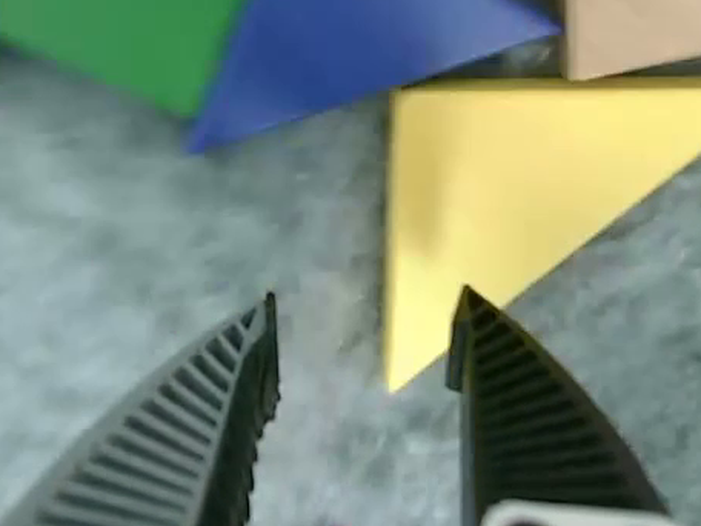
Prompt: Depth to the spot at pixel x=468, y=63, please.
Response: Roughly 5.0 in from the viewpoint.

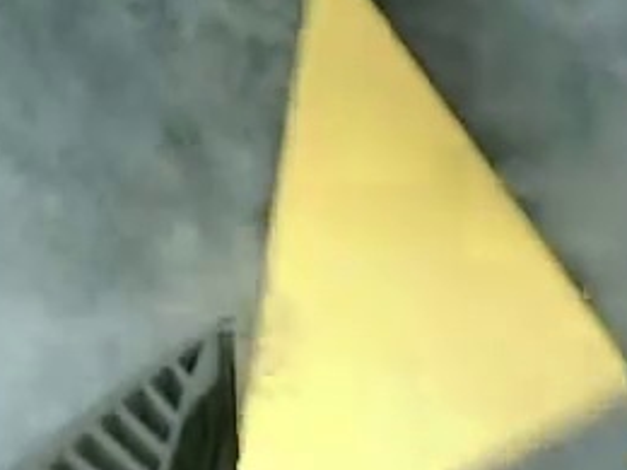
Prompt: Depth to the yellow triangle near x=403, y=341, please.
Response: Roughly 5.9 in from the viewpoint.

